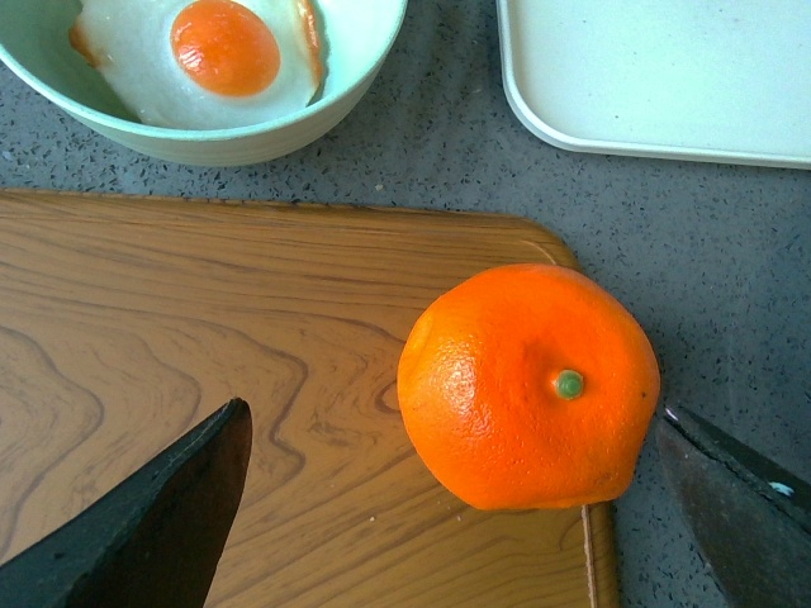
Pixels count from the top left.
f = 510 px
[request] Tell me how much farther the gripper must advance to line up with the wooden cutting board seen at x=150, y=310.
[reply] 2.9 inches.
[request] What distance along the pointing axis separates the jaws from the orange seen at x=527, y=373?
[reply] 1.0 inches.
[request] Where's the wooden cutting board relative to the claw, left or right?
[reply] Left.
[request] need to line up on the fried egg, how much each way
[reply] Left: 3.2 inches, up: 2.2 inches.
[request] fingertips to the fried egg, forward component along the gripper's axis only?
[reply] 4.9 inches.
